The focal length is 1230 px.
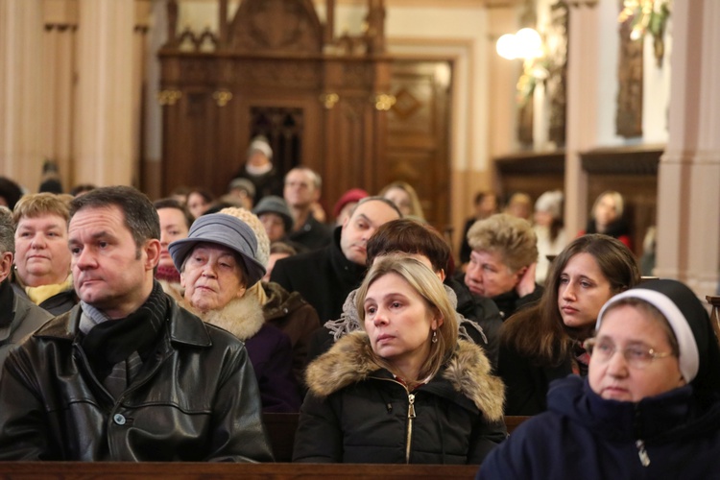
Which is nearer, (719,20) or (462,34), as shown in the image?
(719,20)

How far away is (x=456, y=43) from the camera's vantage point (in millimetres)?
19422

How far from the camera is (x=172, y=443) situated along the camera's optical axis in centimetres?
365

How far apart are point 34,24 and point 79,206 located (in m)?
9.87

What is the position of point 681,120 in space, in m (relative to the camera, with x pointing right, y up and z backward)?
(2.66, 0.99, -10.16)

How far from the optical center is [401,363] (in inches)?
155

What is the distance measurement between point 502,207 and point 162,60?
5.44 metres

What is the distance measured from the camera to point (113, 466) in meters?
3.38

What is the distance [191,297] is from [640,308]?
7.37ft

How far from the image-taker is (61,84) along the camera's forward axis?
16.7 meters

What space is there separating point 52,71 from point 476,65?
6917 mm

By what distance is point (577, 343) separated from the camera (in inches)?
188

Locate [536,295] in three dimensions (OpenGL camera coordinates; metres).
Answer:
(0.83, -0.26, -5.81)

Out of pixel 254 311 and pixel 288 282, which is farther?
pixel 288 282

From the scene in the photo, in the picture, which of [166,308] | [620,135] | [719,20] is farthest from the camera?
[620,135]

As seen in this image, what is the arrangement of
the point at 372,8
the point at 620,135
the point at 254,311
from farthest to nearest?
1. the point at 372,8
2. the point at 620,135
3. the point at 254,311

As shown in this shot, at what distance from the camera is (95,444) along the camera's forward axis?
142 inches

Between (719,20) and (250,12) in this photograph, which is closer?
(719,20)

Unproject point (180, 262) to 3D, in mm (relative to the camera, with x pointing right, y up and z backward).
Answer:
(-721, -90, -4918)

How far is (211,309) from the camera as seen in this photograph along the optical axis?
483cm

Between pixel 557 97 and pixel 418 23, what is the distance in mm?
3746

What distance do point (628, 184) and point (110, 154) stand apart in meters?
5.63

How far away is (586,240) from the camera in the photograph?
478 centimetres
